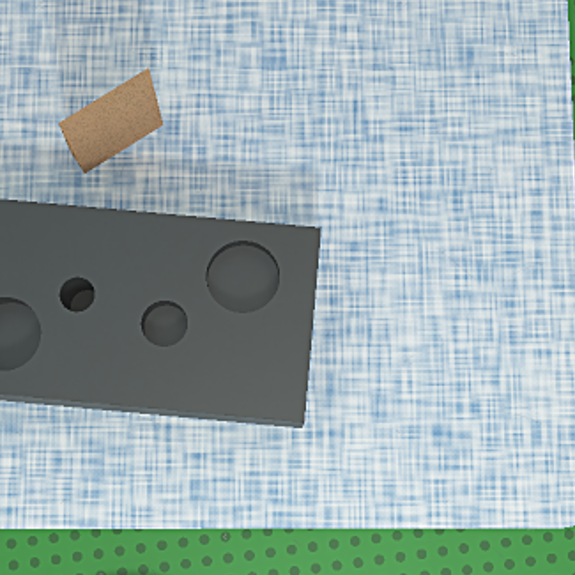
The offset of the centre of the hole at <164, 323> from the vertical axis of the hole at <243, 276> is 5 cm.
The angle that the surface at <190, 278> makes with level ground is 0°.
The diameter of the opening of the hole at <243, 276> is 4 cm.
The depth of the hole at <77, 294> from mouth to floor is 3 cm.
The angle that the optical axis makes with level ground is 78°.
